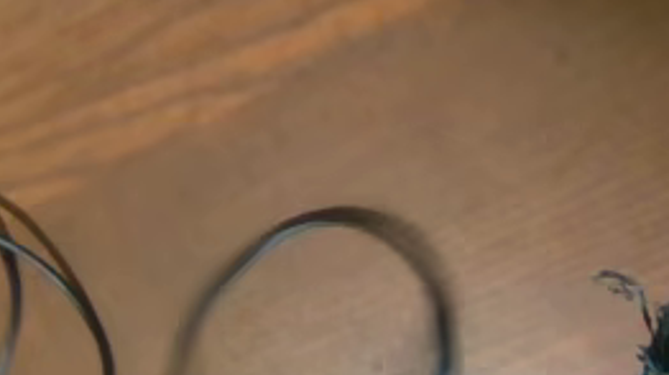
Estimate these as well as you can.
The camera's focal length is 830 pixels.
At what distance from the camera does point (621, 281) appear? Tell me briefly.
The z-distance from the camera to point (621, 281) is 34.9 cm.
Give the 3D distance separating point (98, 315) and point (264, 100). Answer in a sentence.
Point (264, 100) lies at a distance from point (98, 315) of about 12.9 cm.
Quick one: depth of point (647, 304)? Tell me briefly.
Point (647, 304) appears at a camera distance of 34.8 cm.
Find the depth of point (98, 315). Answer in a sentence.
From where the picture was taken, point (98, 315) is about 39.3 cm away.
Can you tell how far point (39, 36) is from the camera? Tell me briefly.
The scene depth at point (39, 36) is 40.9 cm.
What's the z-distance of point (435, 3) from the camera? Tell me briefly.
The z-distance from the camera to point (435, 3) is 37.0 cm.
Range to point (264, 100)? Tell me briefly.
The z-distance from the camera to point (264, 100) is 38.3 cm.
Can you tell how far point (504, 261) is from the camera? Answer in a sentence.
From the viewpoint of this photo, point (504, 261) is 35.9 cm away.
